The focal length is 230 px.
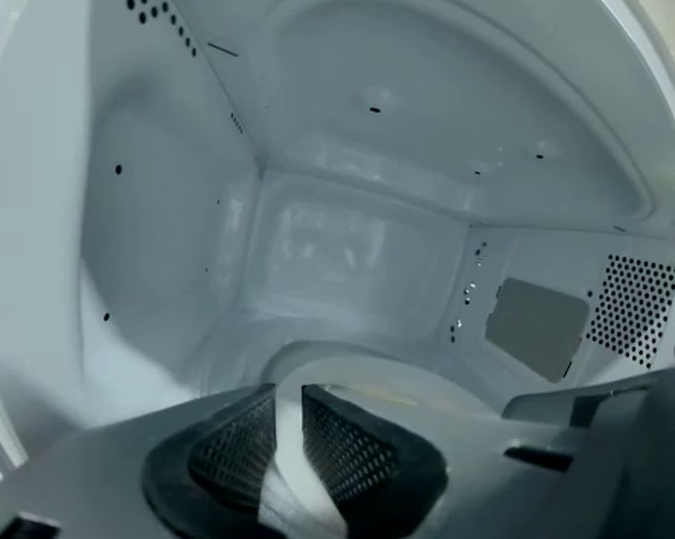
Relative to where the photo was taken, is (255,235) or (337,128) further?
(255,235)

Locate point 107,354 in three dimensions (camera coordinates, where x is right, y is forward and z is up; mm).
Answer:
(-94, 63, -36)

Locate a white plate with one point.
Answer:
[322,532]

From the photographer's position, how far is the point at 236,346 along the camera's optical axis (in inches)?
7.16

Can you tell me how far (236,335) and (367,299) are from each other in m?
0.172

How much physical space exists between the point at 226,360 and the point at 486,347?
264mm

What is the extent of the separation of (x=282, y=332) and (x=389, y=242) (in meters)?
0.170

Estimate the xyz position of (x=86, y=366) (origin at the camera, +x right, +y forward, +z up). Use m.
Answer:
(-0.084, 0.046, -0.034)

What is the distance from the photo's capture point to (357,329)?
0.298 metres

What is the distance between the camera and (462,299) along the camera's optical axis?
29.4 centimetres

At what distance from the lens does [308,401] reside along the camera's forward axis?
0.093m

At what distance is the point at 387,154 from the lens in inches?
7.71

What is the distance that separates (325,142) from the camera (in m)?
0.186

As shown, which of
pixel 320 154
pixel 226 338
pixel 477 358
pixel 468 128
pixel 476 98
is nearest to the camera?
pixel 476 98

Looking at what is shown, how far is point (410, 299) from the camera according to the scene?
0.310 meters

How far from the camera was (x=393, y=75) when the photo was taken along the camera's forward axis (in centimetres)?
10.5

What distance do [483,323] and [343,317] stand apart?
169mm

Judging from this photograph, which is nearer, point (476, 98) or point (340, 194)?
point (476, 98)
